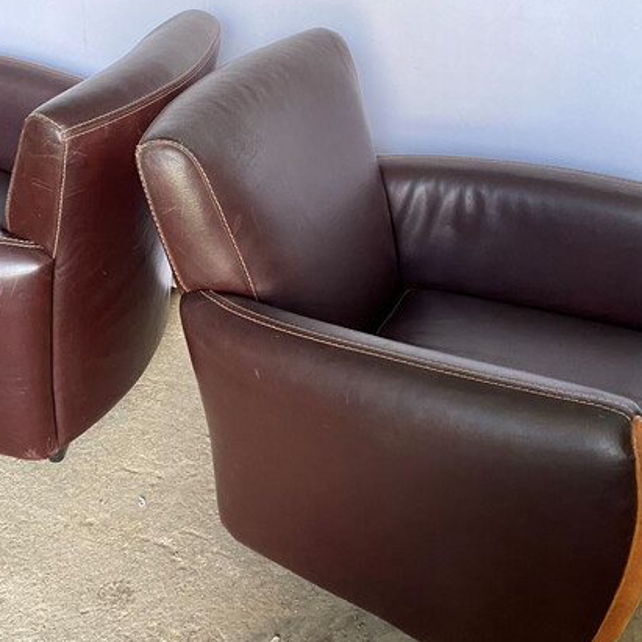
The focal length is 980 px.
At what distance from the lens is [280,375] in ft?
4.27

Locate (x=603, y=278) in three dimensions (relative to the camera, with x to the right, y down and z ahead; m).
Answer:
(0.46, -0.07, 1.66)

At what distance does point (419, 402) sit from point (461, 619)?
0.37m

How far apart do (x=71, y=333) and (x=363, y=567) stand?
61 cm

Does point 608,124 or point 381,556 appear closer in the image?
point 381,556

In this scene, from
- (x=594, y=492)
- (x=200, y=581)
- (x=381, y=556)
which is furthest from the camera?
(x=200, y=581)

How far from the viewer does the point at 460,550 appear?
1318 mm

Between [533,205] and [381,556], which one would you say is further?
[533,205]

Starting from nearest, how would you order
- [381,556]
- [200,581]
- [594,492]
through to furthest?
[594,492]
[381,556]
[200,581]

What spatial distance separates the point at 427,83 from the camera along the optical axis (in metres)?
1.94

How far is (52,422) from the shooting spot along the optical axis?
5.55ft

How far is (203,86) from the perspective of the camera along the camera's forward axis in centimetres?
141

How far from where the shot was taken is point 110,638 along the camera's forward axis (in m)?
1.56

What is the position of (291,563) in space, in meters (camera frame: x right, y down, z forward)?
(-0.05, 0.38, 1.56)

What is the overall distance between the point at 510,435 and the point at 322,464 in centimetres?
29

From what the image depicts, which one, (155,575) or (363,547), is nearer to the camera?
(363,547)

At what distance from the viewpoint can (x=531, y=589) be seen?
1.30 m

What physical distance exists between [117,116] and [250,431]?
507 millimetres

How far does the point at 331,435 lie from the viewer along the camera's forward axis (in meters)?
1.31

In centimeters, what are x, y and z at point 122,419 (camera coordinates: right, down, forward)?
(-41, 20, 199)

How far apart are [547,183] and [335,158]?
0.38m

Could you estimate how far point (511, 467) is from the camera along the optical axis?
3.92ft

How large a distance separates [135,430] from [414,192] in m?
0.73
